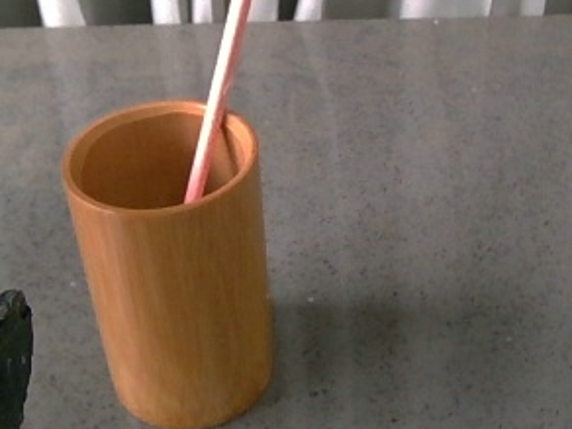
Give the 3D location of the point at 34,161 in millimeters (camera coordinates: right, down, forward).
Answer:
(-175, -37, 542)

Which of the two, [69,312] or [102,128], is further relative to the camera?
[69,312]

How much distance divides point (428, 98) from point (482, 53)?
0.090 m

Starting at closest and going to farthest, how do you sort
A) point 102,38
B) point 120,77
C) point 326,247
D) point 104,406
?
1. point 104,406
2. point 326,247
3. point 120,77
4. point 102,38

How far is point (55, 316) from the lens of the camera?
428mm

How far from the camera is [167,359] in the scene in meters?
0.340

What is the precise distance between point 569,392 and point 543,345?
0.030 m

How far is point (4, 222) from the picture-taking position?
0.492m

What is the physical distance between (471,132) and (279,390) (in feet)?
0.853

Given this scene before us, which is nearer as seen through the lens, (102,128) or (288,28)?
(102,128)

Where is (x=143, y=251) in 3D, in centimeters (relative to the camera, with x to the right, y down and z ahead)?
(-5.4, 1.4, 29.9)

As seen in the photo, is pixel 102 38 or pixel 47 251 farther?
pixel 102 38

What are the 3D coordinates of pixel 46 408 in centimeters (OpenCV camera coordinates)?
(-11.4, 9.2, 38.1)

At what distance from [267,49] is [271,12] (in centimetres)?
6.0

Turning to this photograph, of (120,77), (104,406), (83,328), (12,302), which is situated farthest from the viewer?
(120,77)

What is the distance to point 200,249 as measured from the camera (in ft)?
0.996

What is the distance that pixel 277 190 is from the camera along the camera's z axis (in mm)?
508

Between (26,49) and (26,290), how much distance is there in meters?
0.304

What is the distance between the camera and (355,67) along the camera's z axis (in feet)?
2.068

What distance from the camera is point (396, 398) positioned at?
1.251ft

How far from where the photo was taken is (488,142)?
1.783 ft

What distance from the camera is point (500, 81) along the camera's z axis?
607mm

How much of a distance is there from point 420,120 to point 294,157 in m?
0.102
